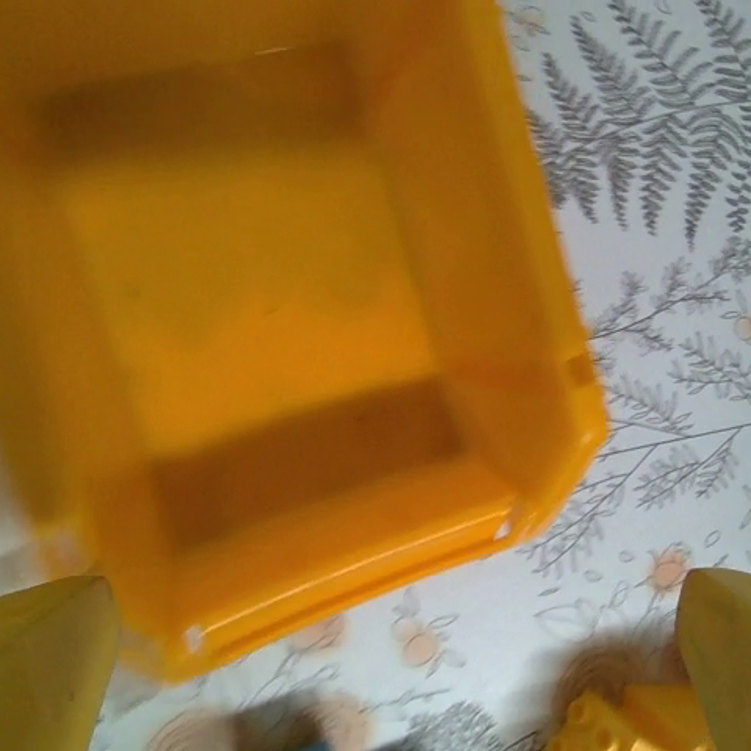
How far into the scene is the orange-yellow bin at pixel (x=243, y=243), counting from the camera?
around 19.1 centimeters

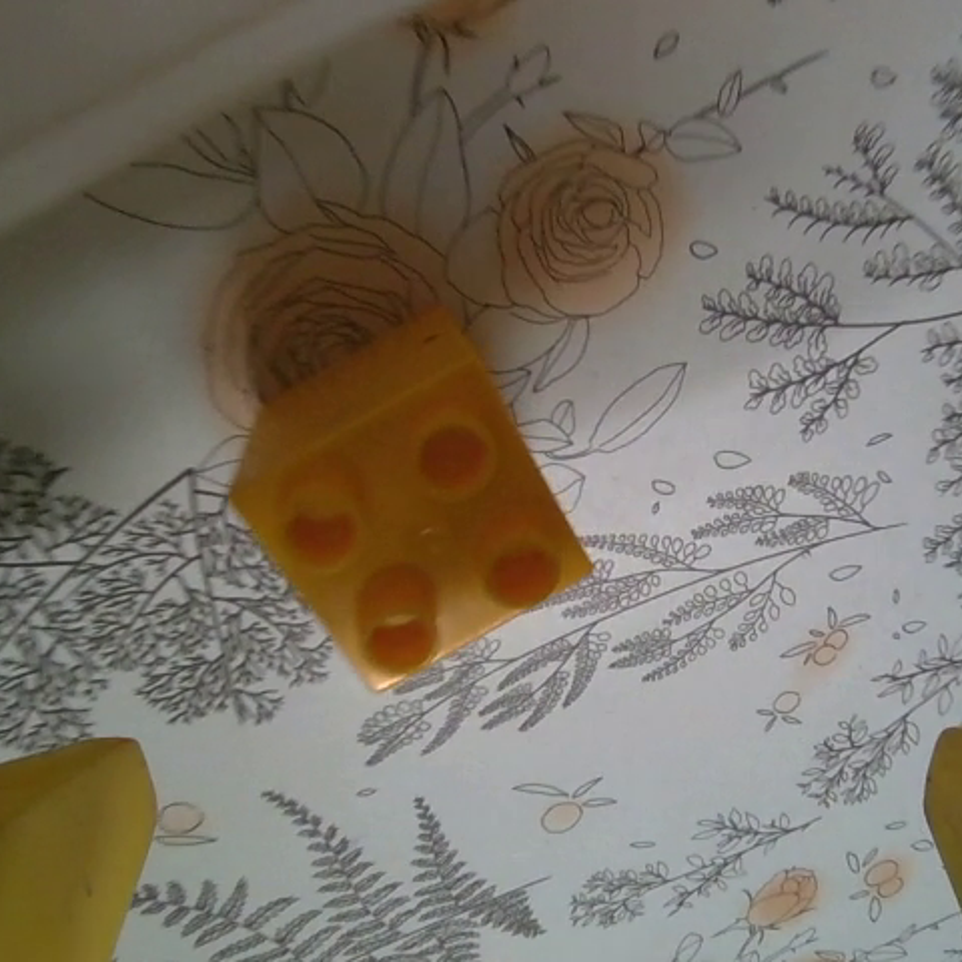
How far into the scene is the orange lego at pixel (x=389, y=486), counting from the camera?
around 8.6 centimeters

